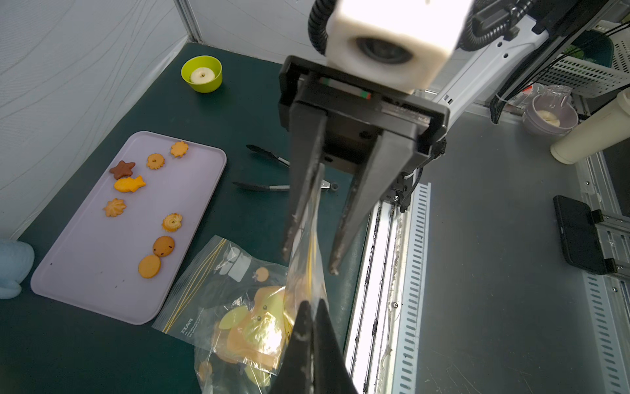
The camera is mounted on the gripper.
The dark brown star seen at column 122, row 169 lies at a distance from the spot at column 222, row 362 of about 0.464 m.
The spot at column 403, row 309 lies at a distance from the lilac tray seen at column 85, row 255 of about 0.661 m.
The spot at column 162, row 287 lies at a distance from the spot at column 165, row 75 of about 0.595 m.
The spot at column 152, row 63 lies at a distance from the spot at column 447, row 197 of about 0.918 m.
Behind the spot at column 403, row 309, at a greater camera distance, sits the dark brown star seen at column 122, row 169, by 0.088 m.
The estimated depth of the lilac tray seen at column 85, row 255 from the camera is 0.459 m.
